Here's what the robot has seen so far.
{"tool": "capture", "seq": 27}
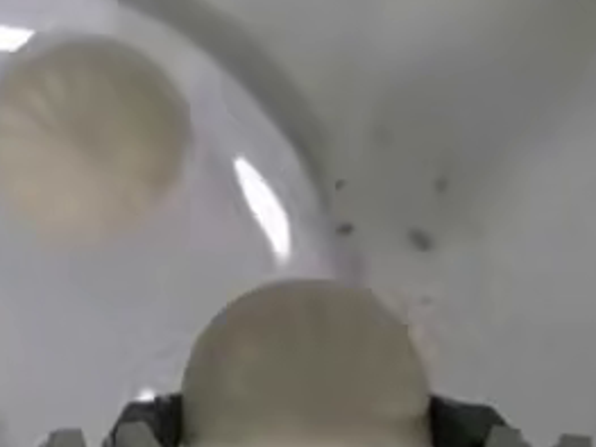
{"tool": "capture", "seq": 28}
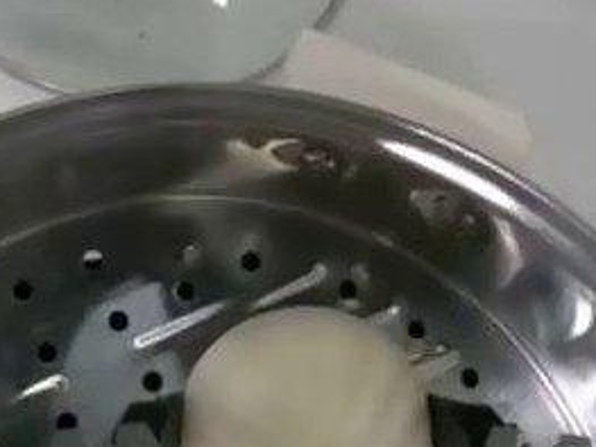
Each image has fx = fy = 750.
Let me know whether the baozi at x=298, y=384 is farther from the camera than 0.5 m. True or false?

False.

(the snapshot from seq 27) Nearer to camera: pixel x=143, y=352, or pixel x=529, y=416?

Pixel x=143, y=352, by the look of it.

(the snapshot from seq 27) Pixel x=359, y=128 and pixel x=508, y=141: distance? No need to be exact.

roughly 0.08 m

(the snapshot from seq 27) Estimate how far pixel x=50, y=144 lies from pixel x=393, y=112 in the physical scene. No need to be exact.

approx 0.16 m

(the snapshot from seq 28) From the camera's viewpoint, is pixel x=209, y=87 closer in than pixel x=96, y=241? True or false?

True.

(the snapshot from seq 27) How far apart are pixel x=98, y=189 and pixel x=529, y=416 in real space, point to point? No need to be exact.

Best guess: 0.25 m.

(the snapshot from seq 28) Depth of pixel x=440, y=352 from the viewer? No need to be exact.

Maybe 0.25 m.

